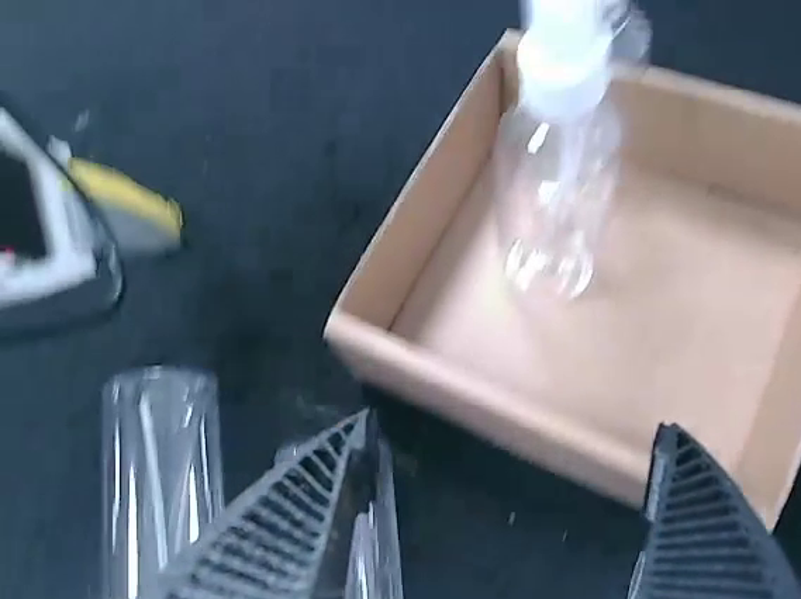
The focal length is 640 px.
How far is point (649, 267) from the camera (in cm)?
26.4
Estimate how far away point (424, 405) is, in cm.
24.8
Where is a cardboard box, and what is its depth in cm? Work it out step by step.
Position in the image: (742, 231)
Opposite edges: (539, 464), (674, 73)
Size in pixels = √((674 − 539)² + (464 − 73)²) = 414 px
True size ≈ 15.7 cm
Distance from the camera = focal length × true size ÷ size in pixels = 640 × 15.7 ÷ 414 = 24.3 cm
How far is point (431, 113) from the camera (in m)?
0.304
